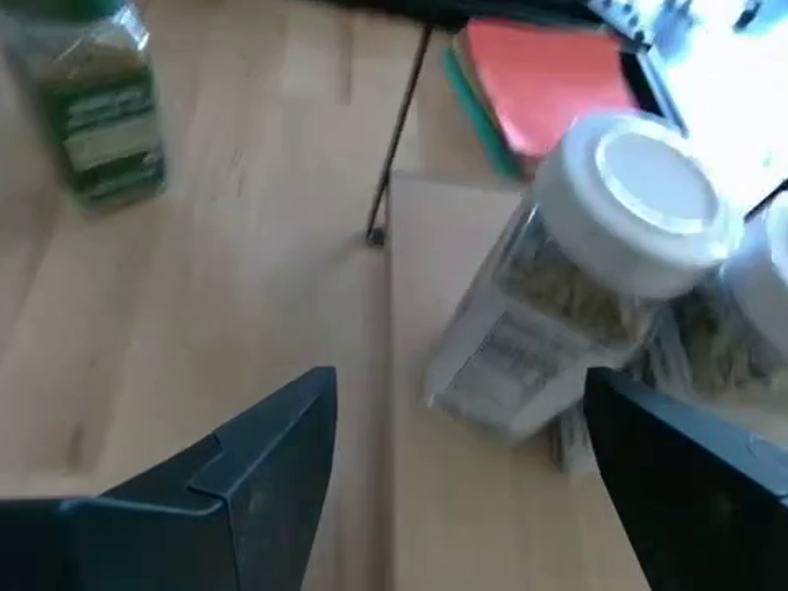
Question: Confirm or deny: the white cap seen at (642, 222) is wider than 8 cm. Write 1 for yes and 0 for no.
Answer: 0

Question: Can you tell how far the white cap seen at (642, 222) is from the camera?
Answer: 10.8 cm

